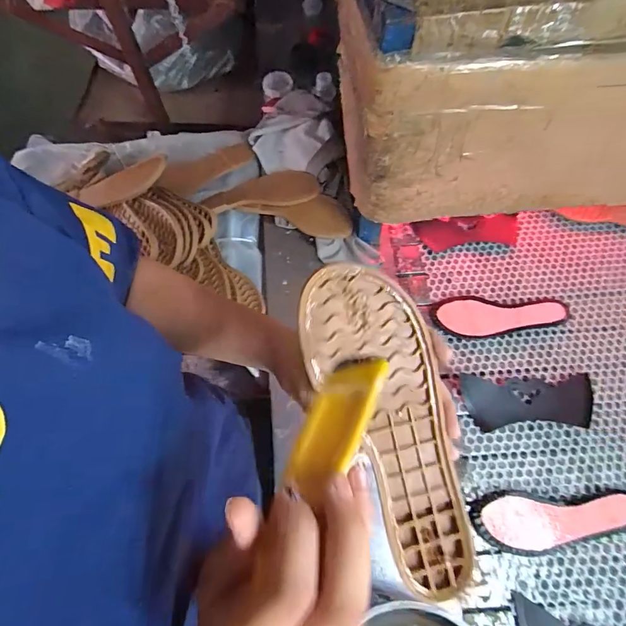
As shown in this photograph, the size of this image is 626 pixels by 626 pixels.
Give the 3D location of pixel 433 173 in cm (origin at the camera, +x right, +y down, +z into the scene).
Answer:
(17.0, -19.6, 55.9)

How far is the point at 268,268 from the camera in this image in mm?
743

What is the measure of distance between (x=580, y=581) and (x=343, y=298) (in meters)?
0.592

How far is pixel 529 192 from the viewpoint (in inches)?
23.86

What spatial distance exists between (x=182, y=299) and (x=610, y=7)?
50.4 cm

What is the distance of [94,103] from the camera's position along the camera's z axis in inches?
42.84

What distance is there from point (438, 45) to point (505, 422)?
0.539m

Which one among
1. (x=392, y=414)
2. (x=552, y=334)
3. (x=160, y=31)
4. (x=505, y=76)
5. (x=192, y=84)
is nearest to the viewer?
(x=392, y=414)

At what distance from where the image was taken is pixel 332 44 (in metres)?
0.967

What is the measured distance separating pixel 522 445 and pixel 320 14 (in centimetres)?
105.7

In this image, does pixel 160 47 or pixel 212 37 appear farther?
pixel 212 37

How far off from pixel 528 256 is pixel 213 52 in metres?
0.958

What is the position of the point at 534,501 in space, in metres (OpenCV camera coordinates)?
(0.328, 0.280, 0.591)

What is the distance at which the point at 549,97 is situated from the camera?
458 mm

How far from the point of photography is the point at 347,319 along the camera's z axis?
0.278m

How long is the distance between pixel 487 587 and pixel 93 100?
1.391 m

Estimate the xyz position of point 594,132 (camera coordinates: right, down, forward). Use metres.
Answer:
(0.361, -0.232, 0.513)

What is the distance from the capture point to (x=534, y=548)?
55.9cm

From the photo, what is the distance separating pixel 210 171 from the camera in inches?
32.73

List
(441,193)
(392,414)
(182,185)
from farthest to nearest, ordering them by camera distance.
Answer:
(182,185) > (441,193) > (392,414)

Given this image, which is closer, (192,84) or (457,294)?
(457,294)

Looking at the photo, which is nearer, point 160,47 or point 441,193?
point 441,193

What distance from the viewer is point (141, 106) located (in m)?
1.084
